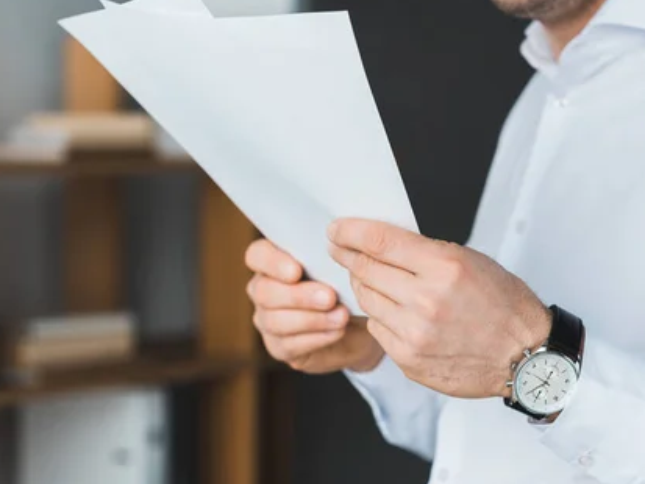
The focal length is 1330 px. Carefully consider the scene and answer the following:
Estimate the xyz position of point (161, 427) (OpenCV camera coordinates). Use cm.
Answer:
(-37, 43, 309)

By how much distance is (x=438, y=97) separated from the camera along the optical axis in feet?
11.6

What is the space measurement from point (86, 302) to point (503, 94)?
3.88 ft

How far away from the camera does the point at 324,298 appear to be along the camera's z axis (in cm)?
128

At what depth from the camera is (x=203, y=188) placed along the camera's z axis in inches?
127

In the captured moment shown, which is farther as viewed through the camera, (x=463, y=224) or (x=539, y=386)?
(x=463, y=224)

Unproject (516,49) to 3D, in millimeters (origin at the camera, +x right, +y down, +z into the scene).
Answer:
(498, -497, 3389)

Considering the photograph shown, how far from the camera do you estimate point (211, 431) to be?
3.30 metres

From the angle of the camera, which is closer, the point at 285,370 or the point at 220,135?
the point at 220,135

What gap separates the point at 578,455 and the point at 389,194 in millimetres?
273

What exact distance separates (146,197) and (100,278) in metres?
0.36

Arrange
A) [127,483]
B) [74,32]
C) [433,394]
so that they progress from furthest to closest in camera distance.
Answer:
[127,483], [433,394], [74,32]

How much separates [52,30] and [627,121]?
222 centimetres

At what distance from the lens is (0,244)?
3239mm

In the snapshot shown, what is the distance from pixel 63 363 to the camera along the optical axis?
2.94 metres

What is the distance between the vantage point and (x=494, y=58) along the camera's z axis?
135 inches

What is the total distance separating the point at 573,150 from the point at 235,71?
53 cm

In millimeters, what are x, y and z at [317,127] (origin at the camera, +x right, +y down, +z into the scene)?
(-4, -88, 1016)

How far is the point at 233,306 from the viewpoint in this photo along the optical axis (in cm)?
320

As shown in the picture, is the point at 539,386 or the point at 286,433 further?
the point at 286,433

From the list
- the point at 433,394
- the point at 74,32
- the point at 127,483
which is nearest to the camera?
the point at 74,32

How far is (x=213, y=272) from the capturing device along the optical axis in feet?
10.5

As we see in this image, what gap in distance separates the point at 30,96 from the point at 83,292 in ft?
1.64
